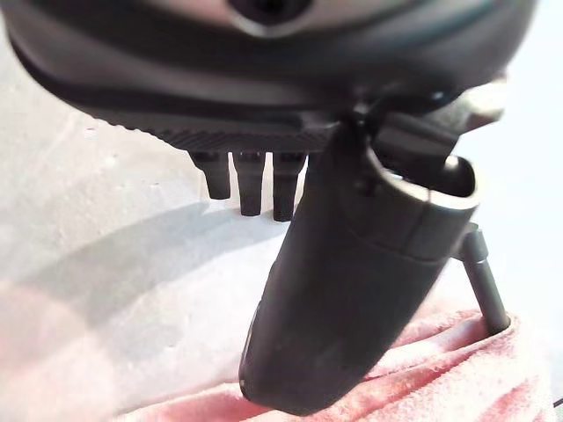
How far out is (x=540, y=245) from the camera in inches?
8.68

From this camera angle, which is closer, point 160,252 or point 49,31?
point 49,31

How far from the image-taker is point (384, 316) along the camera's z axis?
2.64 inches

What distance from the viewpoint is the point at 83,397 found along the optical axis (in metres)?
0.225

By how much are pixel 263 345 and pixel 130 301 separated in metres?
0.176

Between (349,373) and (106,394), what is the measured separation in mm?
247

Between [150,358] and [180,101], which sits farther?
[150,358]

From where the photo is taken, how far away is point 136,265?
0.211 metres

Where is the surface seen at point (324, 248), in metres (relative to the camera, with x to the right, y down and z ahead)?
(0.010, 0.007, 0.064)

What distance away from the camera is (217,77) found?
46 millimetres

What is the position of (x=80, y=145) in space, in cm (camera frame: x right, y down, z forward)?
(-14.8, -5.5, 19.2)

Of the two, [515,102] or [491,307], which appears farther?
[515,102]

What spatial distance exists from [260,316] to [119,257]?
0.170 metres

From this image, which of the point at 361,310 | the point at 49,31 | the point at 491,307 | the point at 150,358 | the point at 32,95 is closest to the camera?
the point at 49,31

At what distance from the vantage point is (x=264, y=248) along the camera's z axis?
0.211m

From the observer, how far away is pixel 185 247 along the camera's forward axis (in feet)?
0.687

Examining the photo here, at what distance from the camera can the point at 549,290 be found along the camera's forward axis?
0.742 ft

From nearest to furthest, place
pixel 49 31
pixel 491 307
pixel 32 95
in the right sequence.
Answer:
pixel 49 31, pixel 491 307, pixel 32 95

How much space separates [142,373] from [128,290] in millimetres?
73

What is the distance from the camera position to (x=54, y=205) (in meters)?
0.199

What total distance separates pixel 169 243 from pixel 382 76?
0.200 m

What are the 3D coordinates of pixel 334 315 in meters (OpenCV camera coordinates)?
(0.014, 0.026, 0.071)

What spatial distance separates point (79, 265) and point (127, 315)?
0.055 meters
